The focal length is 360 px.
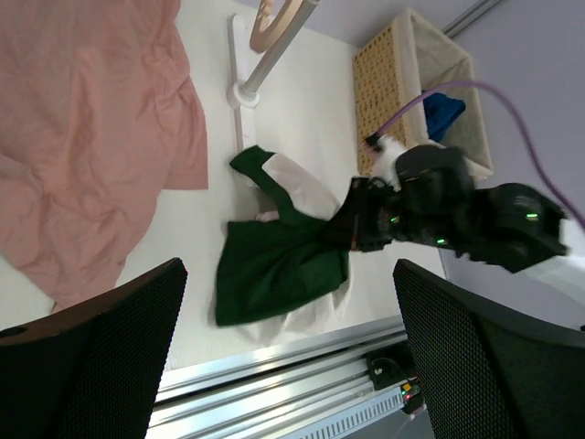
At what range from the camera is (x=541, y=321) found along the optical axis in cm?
8.2

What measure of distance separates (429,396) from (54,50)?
19.49 inches

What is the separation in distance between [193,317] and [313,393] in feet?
0.80

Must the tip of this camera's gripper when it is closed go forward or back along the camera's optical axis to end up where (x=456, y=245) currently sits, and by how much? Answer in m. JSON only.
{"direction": "forward", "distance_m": 0.237}

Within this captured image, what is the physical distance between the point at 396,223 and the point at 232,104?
400mm

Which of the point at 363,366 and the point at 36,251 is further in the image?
the point at 363,366

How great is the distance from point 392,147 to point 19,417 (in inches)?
17.95

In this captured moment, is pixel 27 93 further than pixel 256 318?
No

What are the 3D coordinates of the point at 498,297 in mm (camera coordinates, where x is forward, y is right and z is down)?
(867, 503, 184)

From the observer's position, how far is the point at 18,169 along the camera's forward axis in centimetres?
38.3

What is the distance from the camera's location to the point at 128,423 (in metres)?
0.10

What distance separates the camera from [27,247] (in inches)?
16.53

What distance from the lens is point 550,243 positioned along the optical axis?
0.34 m

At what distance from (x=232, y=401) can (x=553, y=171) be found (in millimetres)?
792

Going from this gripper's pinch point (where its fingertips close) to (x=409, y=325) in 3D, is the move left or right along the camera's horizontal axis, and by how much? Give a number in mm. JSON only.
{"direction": "right", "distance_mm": 44}

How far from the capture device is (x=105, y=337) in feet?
0.28

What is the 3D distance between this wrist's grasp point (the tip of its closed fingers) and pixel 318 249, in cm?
39.5

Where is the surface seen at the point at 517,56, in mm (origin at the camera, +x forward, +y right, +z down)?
(824, 524, -390)

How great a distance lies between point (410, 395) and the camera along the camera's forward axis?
0.72 metres

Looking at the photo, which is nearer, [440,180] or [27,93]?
[440,180]

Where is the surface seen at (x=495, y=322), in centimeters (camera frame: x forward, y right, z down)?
(8.1, 4.7, 2.3)

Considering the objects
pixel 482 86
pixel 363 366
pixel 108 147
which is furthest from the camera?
pixel 482 86

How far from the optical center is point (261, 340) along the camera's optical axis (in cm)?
57.1

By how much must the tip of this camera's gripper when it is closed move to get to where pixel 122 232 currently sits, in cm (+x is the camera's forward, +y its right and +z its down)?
(31.8, -22.3, -0.6)

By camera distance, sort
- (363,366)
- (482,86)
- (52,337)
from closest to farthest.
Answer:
(52,337) < (363,366) < (482,86)

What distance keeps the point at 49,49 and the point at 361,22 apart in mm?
718

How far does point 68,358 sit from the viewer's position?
2.83 inches
